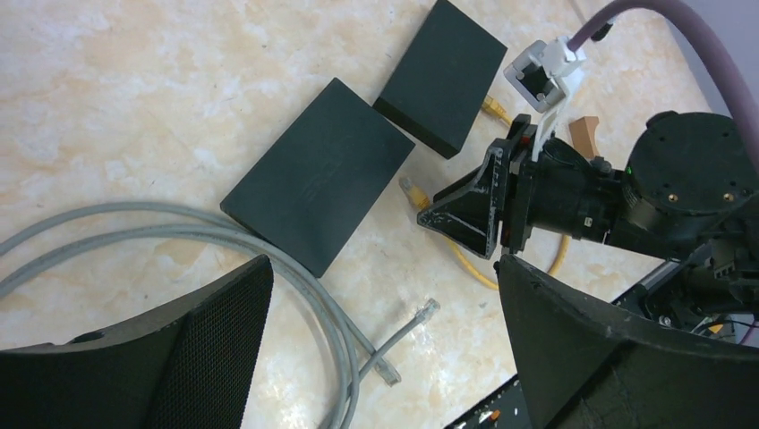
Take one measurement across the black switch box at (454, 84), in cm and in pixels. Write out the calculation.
Real size: about 9.8 cm
Edges: (405, 54), (483, 101)
Apparent size = sqrt((483 - 405)^2 + (101 - 54)^2) = 91 px
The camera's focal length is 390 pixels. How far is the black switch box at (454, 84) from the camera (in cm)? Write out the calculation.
Distance from the camera = focal length * real size / apparent size = 390 * 9.8 / 91 = 42.0 cm
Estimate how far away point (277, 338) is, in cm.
31.9
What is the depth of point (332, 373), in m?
0.329
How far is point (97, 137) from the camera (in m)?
0.302
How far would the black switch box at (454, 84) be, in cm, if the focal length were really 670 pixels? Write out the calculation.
Distance from the camera = focal length * real size / apparent size = 670 * 9.8 / 91 = 72.2 cm
